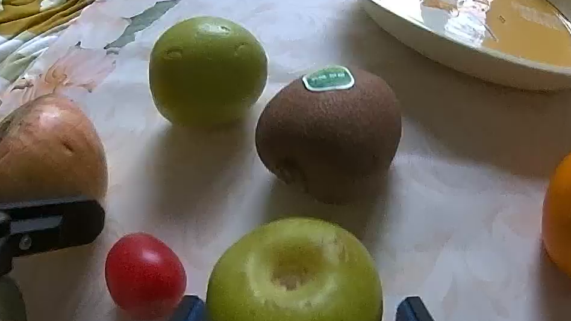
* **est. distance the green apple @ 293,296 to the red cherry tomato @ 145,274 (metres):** 0.058
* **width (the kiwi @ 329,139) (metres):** 0.049
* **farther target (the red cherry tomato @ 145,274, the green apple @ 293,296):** red cherry tomato
